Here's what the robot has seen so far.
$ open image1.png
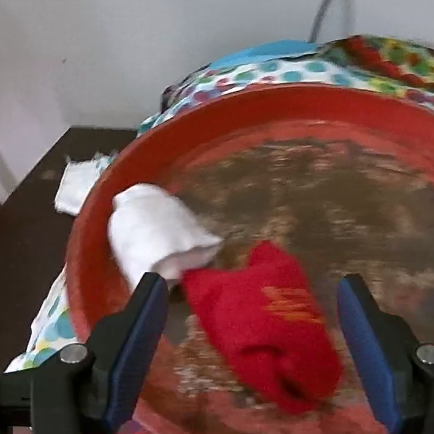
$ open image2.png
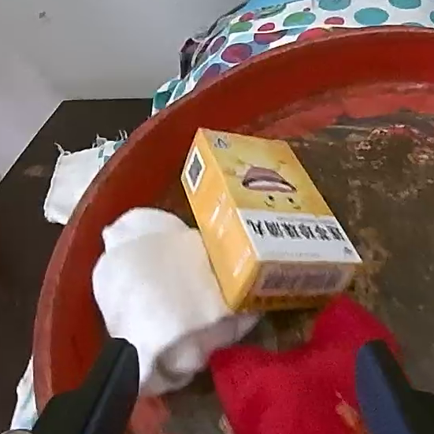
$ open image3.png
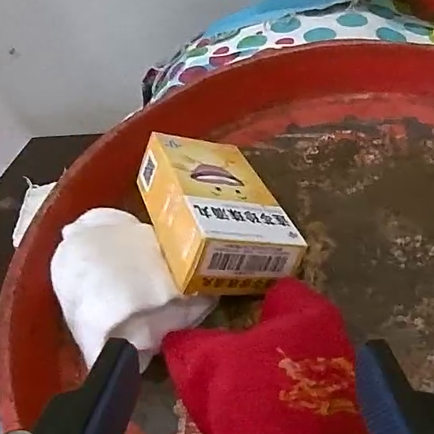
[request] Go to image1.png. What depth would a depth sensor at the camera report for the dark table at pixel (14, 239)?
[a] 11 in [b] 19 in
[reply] b
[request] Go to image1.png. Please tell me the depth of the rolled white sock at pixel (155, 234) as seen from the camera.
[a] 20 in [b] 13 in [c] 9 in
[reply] c
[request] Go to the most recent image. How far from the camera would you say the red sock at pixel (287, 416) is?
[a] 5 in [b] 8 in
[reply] a
